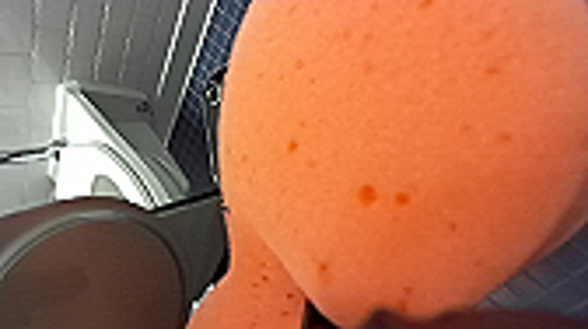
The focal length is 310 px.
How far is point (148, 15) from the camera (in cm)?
92.3
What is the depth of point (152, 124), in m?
1.123
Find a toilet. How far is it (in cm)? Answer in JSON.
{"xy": [113, 162], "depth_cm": 78.6}
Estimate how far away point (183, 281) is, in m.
0.219
